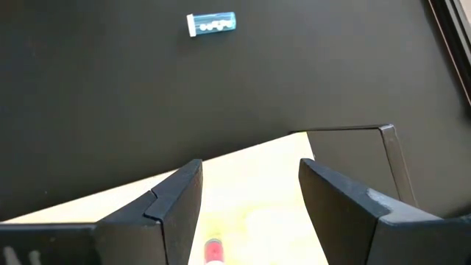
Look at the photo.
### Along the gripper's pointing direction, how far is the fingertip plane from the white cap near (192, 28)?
24.1 cm

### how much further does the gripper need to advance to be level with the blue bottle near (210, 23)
24.6 cm

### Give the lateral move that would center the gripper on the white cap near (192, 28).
6.6 cm to the left

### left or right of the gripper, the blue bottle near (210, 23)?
Left

